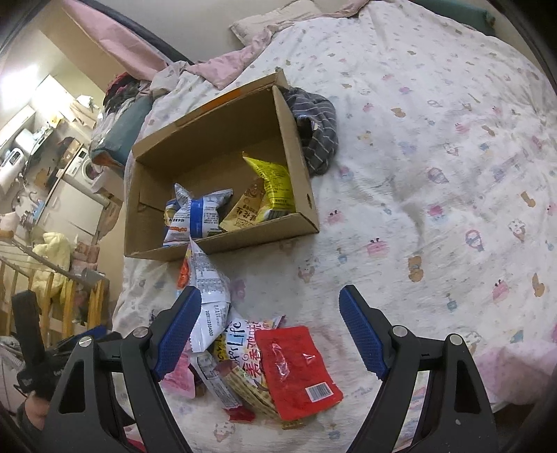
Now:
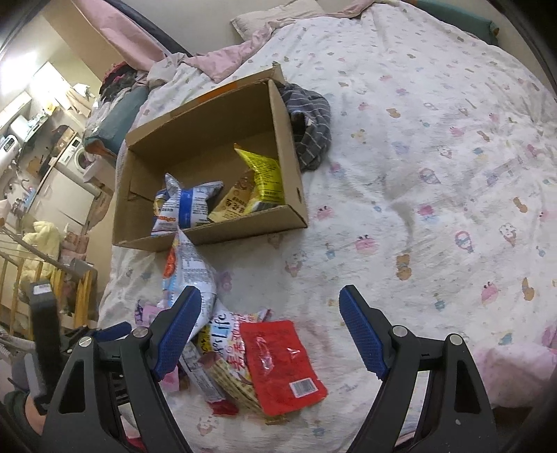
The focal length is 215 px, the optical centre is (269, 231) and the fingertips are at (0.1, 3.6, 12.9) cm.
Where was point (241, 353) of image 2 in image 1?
[257, 360]
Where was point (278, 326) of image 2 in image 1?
[293, 332]
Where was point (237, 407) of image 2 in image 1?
[254, 413]
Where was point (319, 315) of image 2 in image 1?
[332, 320]
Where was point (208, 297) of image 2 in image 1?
[223, 306]
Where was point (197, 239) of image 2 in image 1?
[209, 249]
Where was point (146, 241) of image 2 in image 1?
[158, 252]
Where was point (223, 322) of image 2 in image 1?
[238, 330]
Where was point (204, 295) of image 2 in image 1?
[218, 304]
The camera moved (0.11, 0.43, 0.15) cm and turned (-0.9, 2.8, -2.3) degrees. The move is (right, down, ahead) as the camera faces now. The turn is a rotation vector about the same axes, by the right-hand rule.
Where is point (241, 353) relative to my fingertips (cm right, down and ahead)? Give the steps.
Match in image 1: (257, 360)
Lens distortion: too large to triangulate
Estimated depth ≈ 16.8 cm
Right of the camera ≈ -2.5 cm
Down from the camera ≈ 10.8 cm
Offset = (right, down, depth) - fingertips = (-2.5, 10.8, 16.8) - (0.1, 3.6, 12.9) = (-2.6, 7.2, 3.9) cm
Between the fingers? no
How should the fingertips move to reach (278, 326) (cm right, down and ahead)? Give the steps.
Match in image 1: (293, 332)
Lens distortion: small
Without the rotation = (293, 332) rotated by (0.9, -2.8, 2.3) degrees = (278, 328)
Disparity in y = 328 - 326 = 2 px, too small to triangulate
Estimated depth ≈ 20.4 cm
Right of the camera ≈ 0.9 cm
Down from the camera ≈ 9.6 cm
Offset = (right, down, depth) - fingertips = (0.9, 9.6, 20.4) - (0.1, 3.6, 12.9) = (0.8, 6.0, 7.5) cm
Between the fingers? no
